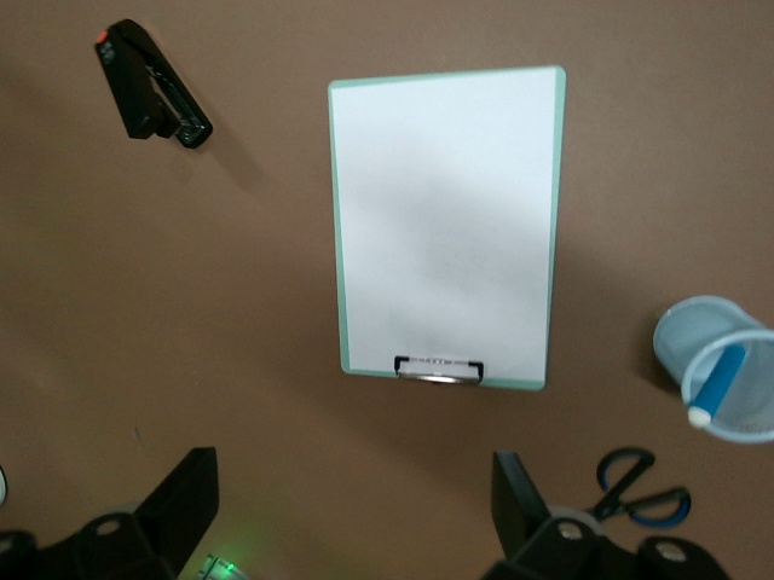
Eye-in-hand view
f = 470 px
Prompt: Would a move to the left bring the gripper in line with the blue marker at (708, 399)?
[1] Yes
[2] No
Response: [2]

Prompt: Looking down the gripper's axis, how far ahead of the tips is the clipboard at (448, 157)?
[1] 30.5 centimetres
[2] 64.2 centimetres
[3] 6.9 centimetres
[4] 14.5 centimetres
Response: [1]

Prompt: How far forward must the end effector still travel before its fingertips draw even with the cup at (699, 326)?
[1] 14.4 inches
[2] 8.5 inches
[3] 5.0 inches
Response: [2]

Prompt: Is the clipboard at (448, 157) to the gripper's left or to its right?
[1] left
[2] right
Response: [2]

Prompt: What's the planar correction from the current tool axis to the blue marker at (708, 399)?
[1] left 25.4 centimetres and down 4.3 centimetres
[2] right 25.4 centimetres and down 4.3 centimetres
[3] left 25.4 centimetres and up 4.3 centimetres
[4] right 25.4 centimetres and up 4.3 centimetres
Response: [2]

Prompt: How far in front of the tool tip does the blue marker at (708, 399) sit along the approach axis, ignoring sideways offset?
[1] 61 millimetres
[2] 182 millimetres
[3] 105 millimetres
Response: [2]

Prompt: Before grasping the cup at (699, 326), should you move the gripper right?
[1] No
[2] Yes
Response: [2]

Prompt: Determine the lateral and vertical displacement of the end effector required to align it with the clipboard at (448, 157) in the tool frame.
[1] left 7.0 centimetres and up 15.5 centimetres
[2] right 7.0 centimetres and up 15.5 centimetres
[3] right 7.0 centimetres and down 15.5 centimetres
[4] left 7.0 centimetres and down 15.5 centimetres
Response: [2]

